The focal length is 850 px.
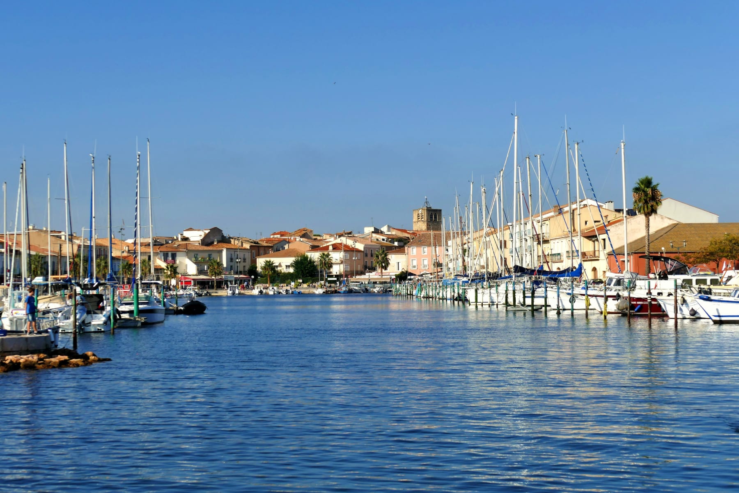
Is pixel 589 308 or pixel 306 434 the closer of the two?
pixel 306 434

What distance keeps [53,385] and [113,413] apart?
19.9 ft

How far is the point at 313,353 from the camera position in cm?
3753

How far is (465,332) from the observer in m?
49.7

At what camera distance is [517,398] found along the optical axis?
22.5 metres

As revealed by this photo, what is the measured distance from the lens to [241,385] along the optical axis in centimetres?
2631

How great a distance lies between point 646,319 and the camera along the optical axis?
55.4m

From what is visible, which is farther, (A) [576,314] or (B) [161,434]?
(A) [576,314]

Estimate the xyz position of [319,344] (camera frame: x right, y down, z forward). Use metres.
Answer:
(-2.54, 5.02, 43.25)

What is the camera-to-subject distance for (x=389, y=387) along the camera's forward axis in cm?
2512

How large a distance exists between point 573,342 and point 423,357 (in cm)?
901

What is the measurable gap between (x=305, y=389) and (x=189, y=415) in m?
4.97

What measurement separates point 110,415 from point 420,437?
8169 millimetres

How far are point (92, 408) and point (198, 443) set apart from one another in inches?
223

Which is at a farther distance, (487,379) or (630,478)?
(487,379)

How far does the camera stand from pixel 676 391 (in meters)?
23.5

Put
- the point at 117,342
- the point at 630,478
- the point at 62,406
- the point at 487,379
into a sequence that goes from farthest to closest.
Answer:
1. the point at 117,342
2. the point at 487,379
3. the point at 62,406
4. the point at 630,478

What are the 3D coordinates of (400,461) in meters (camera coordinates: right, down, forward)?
(0.57, 3.96, 15.64)

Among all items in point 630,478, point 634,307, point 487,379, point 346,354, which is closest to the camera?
point 630,478

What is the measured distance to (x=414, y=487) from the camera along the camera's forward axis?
45.4 ft

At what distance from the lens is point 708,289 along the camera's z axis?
5212 cm

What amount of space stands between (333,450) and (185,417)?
18.0 feet

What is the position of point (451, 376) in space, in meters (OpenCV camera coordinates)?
(2.70, 4.24, 27.77)
